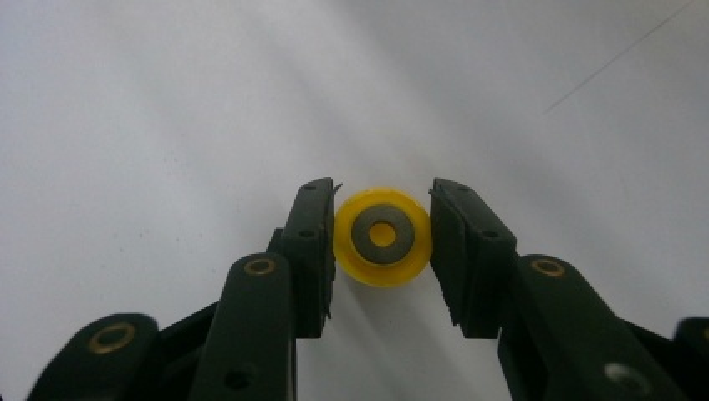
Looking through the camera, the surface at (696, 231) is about 0.133 metres away.
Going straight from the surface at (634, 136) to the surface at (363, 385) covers 0.140 metres.
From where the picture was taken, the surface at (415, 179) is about 0.137 metres away.
